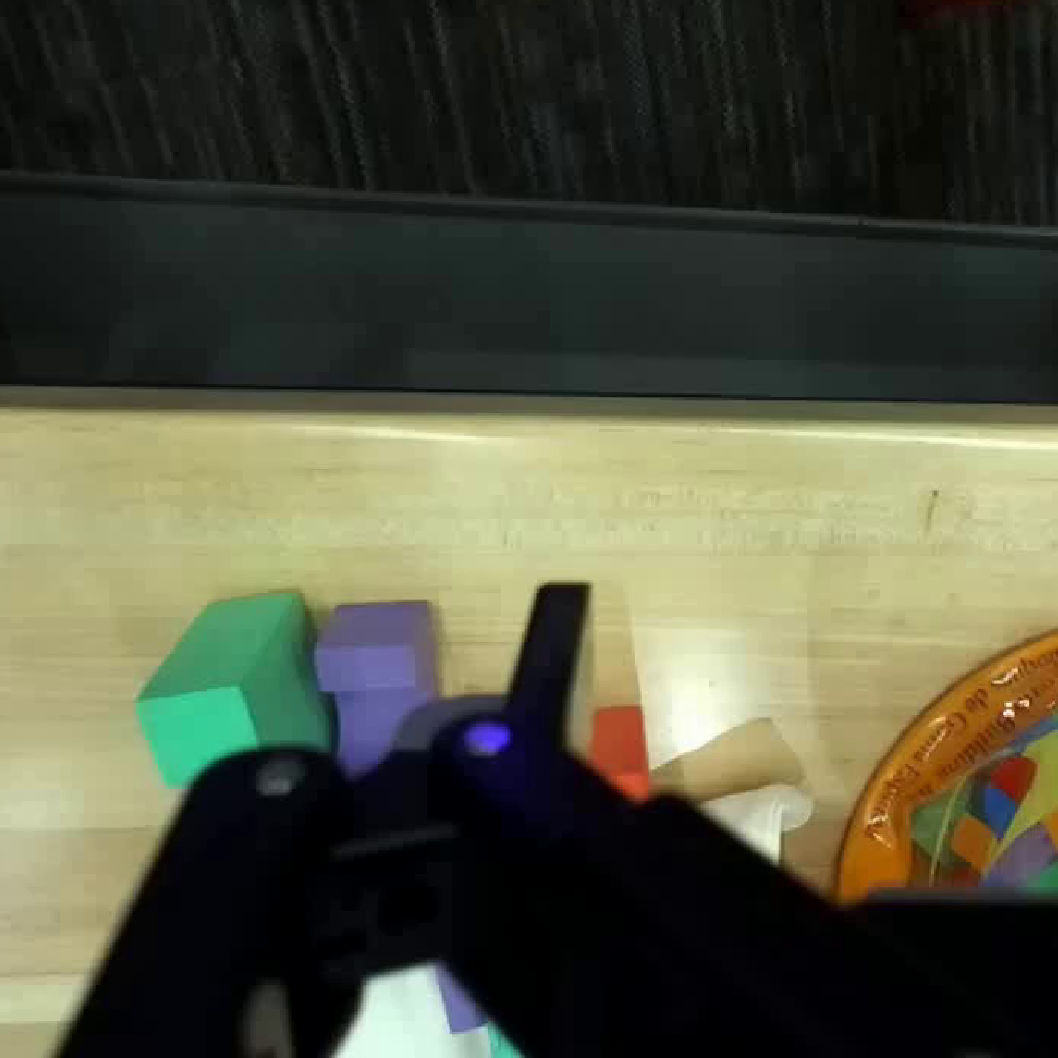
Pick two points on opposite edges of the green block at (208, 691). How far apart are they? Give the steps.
Real size ≈ 6.8 cm
Opposite edges: (136, 710), (311, 665)
Size in the image = sqrt((311 - 136)^2 + (710 - 665)^2) = 181 px
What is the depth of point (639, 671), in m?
0.476
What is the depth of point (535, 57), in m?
1.339
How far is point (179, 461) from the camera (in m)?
0.430
